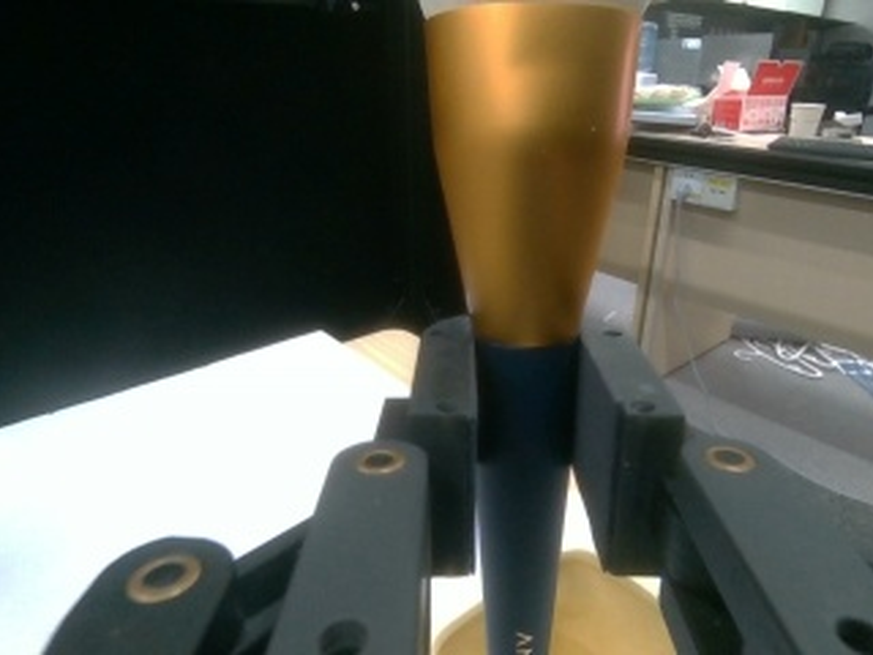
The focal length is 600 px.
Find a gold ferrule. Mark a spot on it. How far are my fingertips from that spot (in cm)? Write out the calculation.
Where the fingertips would meet: pixel (515, 362), depth ≈ 11.2 cm
Gold ferrule: pixel (530, 61), depth ≈ 7.2 cm
Forward = object depth − fingertip depth = 7.2 − 11.2 = -4.0 cm
Right of the fingertips ≈ -0.1 cm
Down from the fingertips ≈ -3.9 cm
Distance = √(forward² + right² + down²) = √((-4.0)² + (-0.1)² + (-3.9)²) = 5.6 cm
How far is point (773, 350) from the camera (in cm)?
213.4
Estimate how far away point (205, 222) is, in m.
1.064
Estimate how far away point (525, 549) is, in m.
0.093
